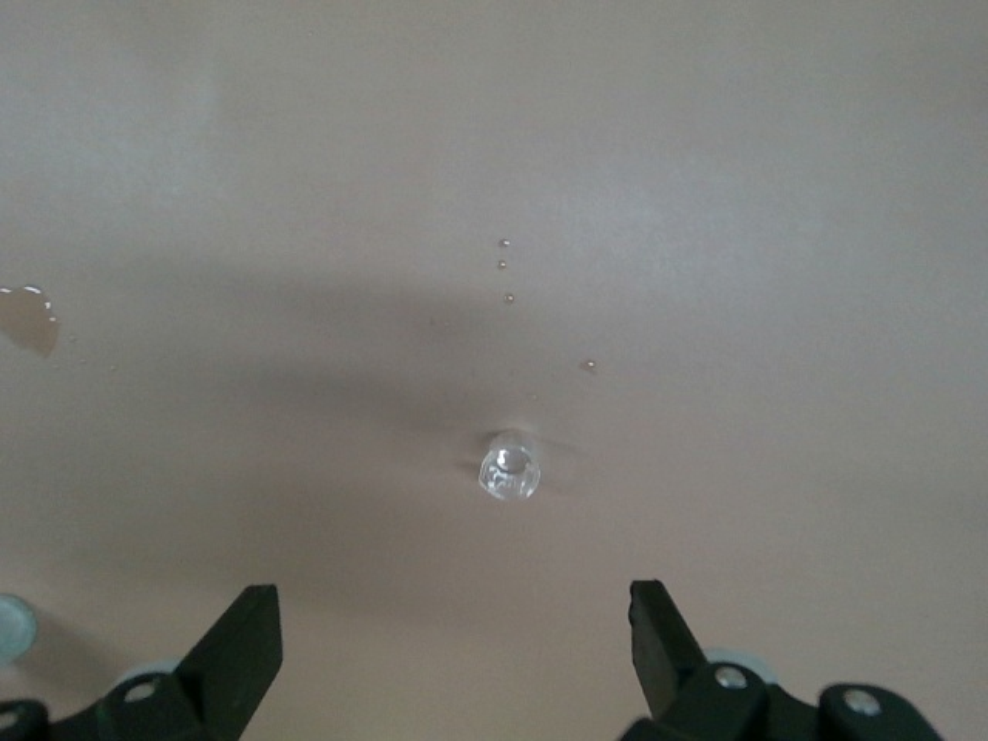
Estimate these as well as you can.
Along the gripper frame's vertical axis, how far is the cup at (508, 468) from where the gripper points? It's 7.9 cm down.
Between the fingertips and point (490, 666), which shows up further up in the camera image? In the camera image, the fingertips appear further up.
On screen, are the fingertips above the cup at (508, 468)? No.
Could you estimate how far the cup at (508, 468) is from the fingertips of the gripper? Estimated at 41.1 cm.
